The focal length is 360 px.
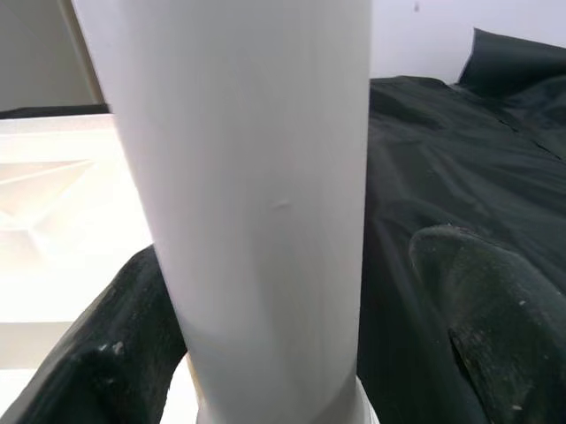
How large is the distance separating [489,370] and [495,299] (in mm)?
14

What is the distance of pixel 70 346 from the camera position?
0.058 m

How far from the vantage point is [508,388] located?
0.062 m

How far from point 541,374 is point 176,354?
0.063 meters

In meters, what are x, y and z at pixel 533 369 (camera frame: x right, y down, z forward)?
(0.040, 0.026, 0.057)

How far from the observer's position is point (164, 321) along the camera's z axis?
6.6 centimetres

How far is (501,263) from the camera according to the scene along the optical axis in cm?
6.8

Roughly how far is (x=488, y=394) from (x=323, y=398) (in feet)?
0.102

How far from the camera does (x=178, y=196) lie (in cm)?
5.5

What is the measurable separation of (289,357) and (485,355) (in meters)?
0.038

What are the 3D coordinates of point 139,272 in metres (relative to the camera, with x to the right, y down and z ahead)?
(-0.027, 0.012, 0.067)

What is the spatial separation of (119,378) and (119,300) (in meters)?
0.013

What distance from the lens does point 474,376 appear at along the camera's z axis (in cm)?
7.0

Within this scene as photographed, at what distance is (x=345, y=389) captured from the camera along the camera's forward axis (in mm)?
74

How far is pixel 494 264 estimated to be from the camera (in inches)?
2.70

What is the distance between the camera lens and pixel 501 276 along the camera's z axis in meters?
0.066

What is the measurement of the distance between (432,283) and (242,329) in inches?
1.99

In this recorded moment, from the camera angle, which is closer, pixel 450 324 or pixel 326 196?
pixel 326 196

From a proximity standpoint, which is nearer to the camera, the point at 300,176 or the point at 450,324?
the point at 300,176

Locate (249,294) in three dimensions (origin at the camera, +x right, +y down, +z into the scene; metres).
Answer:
(-0.005, 0.014, 0.059)
